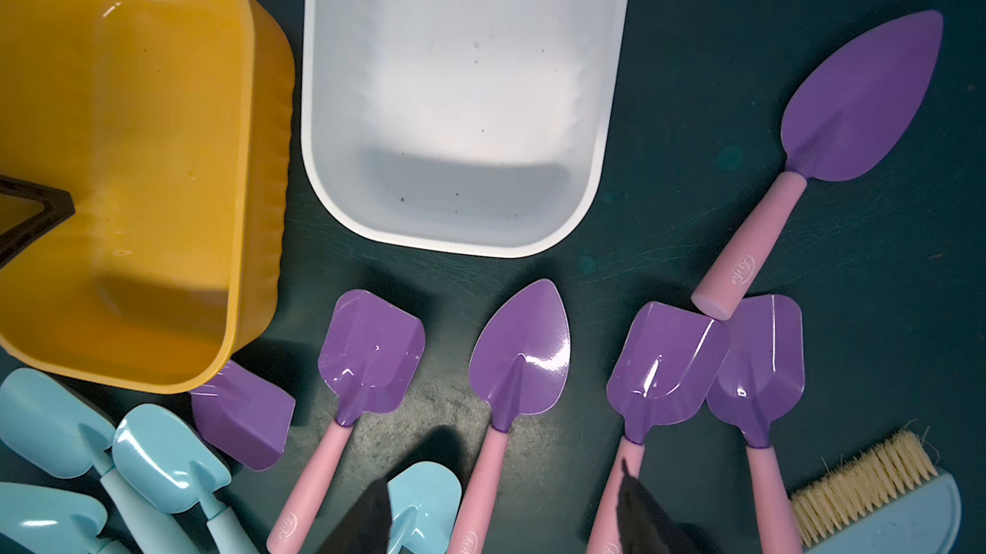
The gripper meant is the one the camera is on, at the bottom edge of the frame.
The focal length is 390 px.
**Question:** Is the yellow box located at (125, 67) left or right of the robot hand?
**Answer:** Left

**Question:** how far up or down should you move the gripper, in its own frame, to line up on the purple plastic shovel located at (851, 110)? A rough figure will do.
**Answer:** Up 73 millimeters

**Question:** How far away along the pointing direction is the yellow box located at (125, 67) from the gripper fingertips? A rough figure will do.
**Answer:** 238 millimeters

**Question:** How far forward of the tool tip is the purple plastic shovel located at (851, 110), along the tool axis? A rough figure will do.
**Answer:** 214 millimeters

